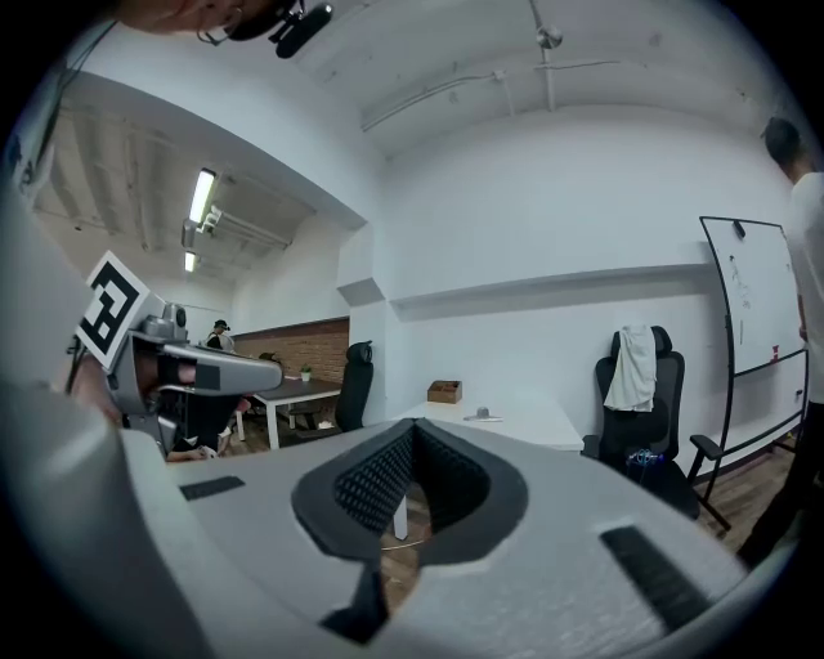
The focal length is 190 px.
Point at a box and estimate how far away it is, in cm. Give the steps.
Location: (442, 390)
Edge pixels: (428, 392), (461, 392)
Size in the image = 461 - 428 = 33 px
Actual size ≈ 22.1 cm
Depth = focal length × actual size / size in the image = 190 × 22.1 / 33 = 127.2 cm
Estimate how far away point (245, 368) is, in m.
0.131
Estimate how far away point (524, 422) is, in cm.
77.6
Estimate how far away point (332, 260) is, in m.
2.072
